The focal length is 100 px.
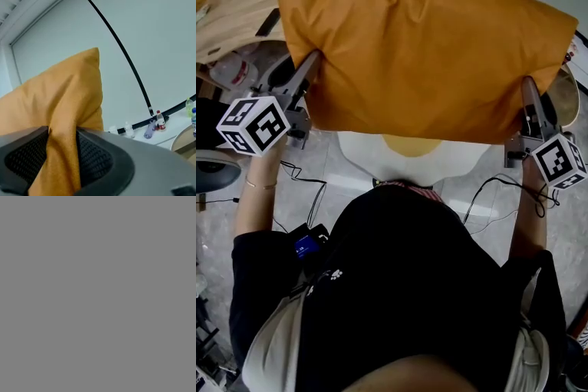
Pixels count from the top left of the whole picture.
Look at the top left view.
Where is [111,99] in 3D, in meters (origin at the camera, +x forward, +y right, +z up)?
(1.326, 0.162, -0.022)

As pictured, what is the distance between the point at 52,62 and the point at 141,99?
50.86 inches

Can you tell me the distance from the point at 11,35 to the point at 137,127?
2624 mm

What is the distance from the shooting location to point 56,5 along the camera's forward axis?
45.64 inches

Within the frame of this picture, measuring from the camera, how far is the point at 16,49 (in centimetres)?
145.3

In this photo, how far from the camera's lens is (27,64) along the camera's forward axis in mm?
1454

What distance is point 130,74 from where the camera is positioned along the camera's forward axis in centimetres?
123.6

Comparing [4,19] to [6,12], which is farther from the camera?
[4,19]

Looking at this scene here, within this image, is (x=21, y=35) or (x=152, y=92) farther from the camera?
(x=21, y=35)

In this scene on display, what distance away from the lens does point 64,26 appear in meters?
1.223

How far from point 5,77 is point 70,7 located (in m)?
1.708

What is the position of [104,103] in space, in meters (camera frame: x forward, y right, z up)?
(1.350, 0.081, -0.072)

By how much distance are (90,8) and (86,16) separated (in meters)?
0.139

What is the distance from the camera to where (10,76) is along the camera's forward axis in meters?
1.361

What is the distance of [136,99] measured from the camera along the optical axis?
1.276 meters

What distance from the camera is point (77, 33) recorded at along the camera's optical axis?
122.3 cm
